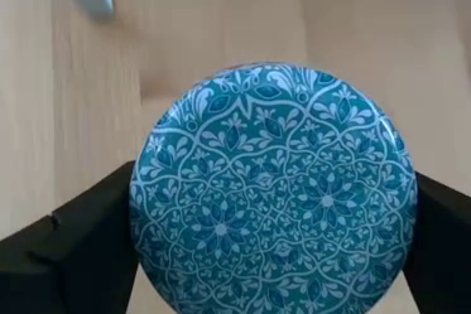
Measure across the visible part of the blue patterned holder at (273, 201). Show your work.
True size ≈ 5.9 cm
Opposite edges: (130, 201), (416, 201)
Size in pixels = 416 - 130 = 286 px
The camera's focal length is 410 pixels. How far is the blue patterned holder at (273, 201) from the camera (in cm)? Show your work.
Distance = focal length × true size / size in pixels = 410 × 5.9 / 286 = 8.5 cm
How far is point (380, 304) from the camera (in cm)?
21.1
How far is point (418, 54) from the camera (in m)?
0.24
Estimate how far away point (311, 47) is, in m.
0.23
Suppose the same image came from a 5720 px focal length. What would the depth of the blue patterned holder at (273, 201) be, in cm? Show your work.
Distance = focal length × true size / size in pixels = 5720 × 5.9 / 286 = 118.0 cm
